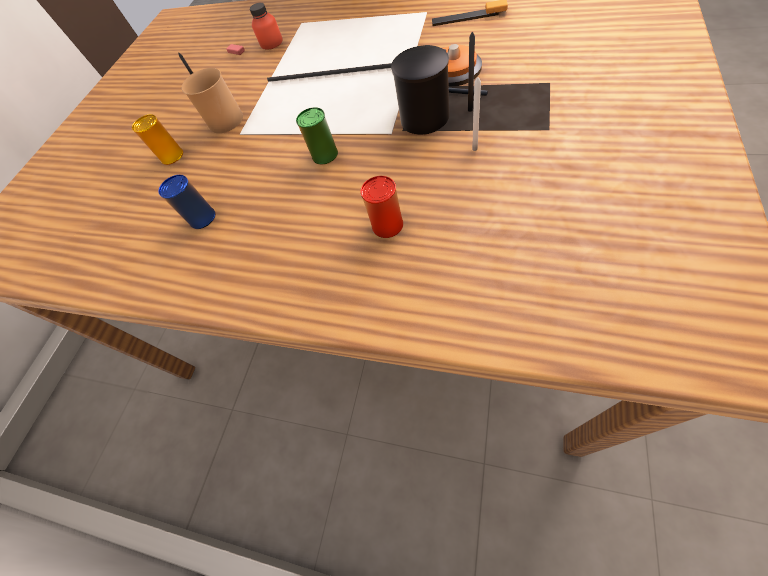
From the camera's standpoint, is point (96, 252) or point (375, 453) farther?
point (375, 453)

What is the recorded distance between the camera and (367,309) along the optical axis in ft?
1.897

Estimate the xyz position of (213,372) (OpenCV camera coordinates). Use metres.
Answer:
(-0.668, 0.331, 1.463)

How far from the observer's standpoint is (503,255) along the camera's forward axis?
0.582 metres

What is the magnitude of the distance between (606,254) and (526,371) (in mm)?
221

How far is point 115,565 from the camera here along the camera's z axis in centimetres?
97.8

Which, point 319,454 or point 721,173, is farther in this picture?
point 319,454

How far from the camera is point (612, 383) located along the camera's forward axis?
46.6cm

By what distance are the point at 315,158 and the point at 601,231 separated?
532mm

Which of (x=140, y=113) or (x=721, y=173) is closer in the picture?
(x=721, y=173)

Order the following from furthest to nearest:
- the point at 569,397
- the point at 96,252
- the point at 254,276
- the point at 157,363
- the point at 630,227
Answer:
1. the point at 157,363
2. the point at 569,397
3. the point at 96,252
4. the point at 254,276
5. the point at 630,227

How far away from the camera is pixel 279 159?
79.0cm

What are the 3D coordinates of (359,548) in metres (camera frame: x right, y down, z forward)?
(-0.072, 0.765, 1.097)

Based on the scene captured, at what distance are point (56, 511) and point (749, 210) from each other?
6.328ft

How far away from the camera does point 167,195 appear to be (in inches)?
26.08

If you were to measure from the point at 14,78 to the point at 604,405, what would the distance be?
235.7 centimetres

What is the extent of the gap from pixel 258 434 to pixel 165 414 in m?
0.399

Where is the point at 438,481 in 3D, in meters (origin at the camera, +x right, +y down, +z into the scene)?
(0.167, 0.593, 1.145)

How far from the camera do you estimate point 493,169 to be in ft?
2.202

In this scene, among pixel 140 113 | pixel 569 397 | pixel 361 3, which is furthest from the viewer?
pixel 569 397

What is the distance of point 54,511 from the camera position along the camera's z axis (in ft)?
3.995

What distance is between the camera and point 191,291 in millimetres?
658

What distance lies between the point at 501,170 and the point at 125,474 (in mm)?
1572
